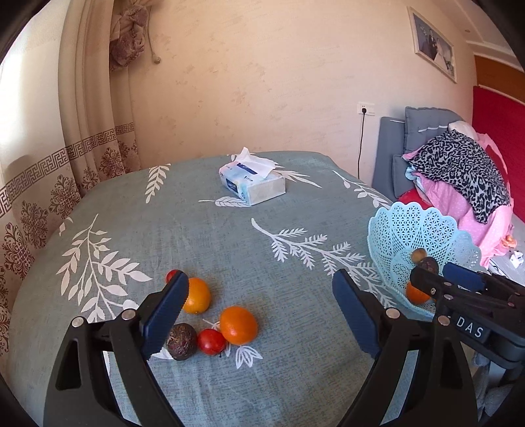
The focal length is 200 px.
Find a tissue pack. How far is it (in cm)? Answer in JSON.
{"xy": [254, 187], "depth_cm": 37.2}
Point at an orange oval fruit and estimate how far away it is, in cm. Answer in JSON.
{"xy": [239, 328], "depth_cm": 16.8}
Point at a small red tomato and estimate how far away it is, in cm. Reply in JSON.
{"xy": [210, 341], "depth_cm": 16.0}
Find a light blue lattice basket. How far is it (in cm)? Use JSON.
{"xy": [402, 229], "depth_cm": 27.6}
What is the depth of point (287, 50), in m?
0.88
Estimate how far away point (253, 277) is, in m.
0.25
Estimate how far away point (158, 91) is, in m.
0.84
